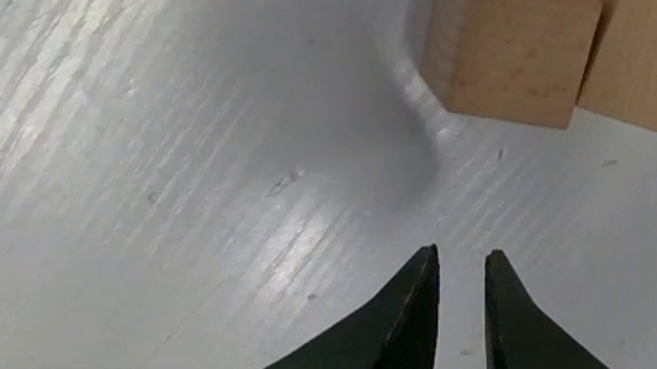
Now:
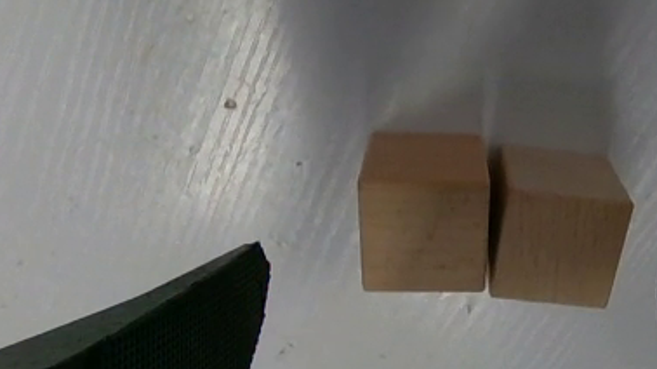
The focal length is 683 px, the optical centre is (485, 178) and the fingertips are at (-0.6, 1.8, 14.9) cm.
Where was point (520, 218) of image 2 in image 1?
[628, 17]
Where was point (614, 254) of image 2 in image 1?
out of view
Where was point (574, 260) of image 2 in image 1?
out of view
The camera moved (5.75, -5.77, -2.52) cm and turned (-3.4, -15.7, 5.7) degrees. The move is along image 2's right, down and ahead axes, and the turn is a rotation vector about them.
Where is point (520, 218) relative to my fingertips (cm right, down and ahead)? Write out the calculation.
Match in image 1: (628, 17)
Lens distortion: small
Without the rotation = (628, 17) rotated by (3.4, 15.7, -5.7) degrees = (823, -70)
Disparity in x = 823 − 520 = 303 px
Pixels from centre = 823 − 485 = 338 px
Depth = (focal length × move right − pixels from centre × move ahead) / disparity = (683 × 5.75 − 338 × (-2.52)) / 303 = (3927.25 − (-851.76)) / 303 = 4779.01 / 303 = 15.8 cm
Right of the camera = (x − centre x) × depth / focal length = (520 − 485) × 15.8 / 683 = 0.8 cm
Down from the camera = (y − centre y) × depth / focal length = (218 − 178) × 15.8 / 683 = 0.9 cm
Offset = (right, down, depth) − fingertips = (0.8, 0.9, 15.8) − (-0.6, 1.8, 14.9) = (1.4, -0.9, 0.9) cm
Would the fingertips close on that exact spot? maybe
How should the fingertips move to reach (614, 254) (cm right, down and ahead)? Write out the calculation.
Match in image 1: out of view, so can't triangulate
Depth ≈ 16.2 cm
Right of the camera = (x − centre x) × depth / focal length = (614 − 485) × 16.2 / 683 = 3.1 cm
Down from the camera = (y − centre y) × depth / focal length = (254 − 178) × 16.2 / 683 = 1.8 cm
Offset = (right, down, depth) − fingertips = (3.1, 1.8, 16.2) − (-0.6, 1.8, 14.9) = (3.7, 0.0, 1.3) cm
Would the fingertips close on that exact spot? maybe
